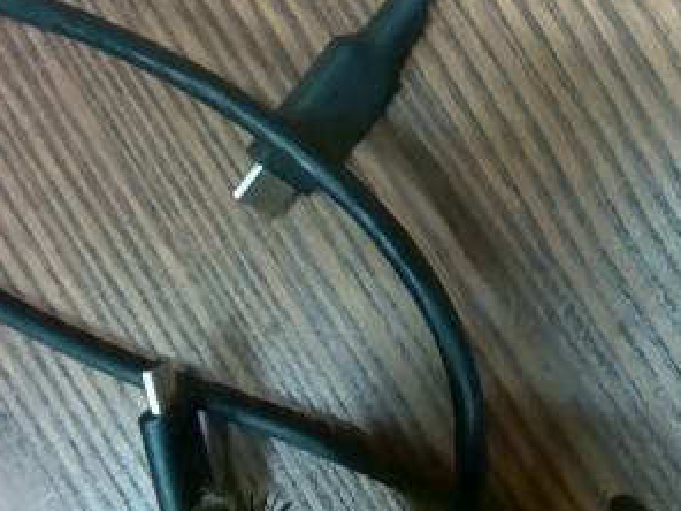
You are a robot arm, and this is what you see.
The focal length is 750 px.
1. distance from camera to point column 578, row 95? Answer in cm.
11.3 cm
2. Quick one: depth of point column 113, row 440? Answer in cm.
13.2 cm
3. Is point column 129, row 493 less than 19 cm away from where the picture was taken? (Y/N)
Y
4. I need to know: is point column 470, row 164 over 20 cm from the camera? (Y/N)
N
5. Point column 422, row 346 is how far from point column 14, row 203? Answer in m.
0.074 m
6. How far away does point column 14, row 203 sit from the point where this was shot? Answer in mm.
136 mm
